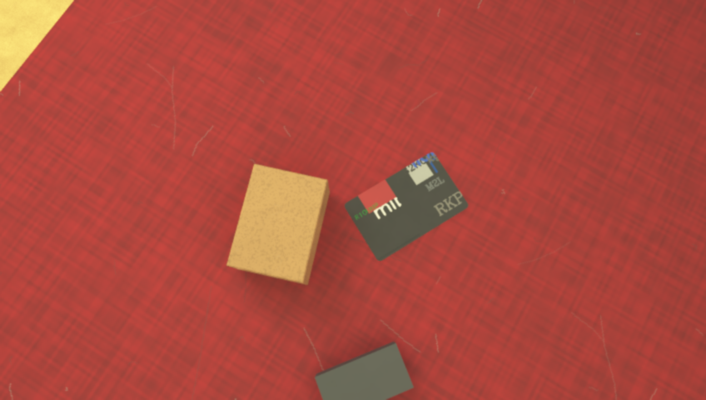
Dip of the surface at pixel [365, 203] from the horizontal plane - 0°
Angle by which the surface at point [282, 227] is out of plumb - 90°
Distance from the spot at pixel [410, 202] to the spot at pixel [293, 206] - 9.8 centimetres
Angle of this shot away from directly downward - 12°
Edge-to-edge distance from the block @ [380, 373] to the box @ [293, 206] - 6.3 centimetres
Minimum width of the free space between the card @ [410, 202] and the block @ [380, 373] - 6.1 centimetres
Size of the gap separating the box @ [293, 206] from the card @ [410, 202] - 1.4 centimetres
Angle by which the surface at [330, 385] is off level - 0°
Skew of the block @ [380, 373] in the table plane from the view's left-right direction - 22°
